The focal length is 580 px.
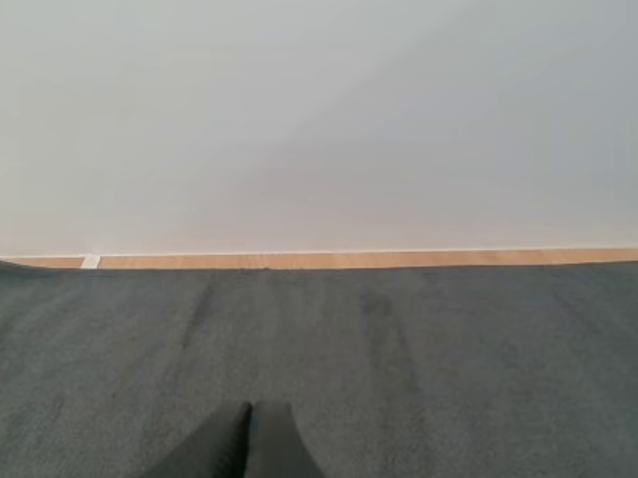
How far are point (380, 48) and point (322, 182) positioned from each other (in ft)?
0.361

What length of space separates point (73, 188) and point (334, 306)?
0.230m

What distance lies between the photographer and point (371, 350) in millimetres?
363

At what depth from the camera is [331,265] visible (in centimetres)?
47.7

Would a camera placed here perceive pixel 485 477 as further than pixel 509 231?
No

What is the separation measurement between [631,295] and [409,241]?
0.580 ft

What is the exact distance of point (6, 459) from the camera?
282 millimetres

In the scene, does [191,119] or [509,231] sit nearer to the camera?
[191,119]

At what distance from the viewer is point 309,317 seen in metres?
0.396

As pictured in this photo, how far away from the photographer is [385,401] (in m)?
0.320

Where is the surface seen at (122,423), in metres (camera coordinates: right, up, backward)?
(-0.105, -0.099, -0.302)

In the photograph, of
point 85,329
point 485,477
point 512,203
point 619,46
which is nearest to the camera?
point 485,477

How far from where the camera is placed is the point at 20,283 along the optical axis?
433 mm

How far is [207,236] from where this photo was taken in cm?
48.7

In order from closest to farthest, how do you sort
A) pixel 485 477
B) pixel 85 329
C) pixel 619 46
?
pixel 485 477 < pixel 85 329 < pixel 619 46

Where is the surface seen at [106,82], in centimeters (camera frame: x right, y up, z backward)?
(-15.5, 11.3, -42.8)

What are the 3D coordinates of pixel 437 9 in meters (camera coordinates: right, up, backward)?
(0.083, 0.161, -0.418)

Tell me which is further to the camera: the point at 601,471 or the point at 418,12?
the point at 418,12

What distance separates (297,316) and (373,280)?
73 mm

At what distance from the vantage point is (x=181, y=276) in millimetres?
448

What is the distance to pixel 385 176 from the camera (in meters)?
0.472

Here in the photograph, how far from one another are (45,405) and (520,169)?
1.262 ft

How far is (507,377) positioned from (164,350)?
21.3 cm
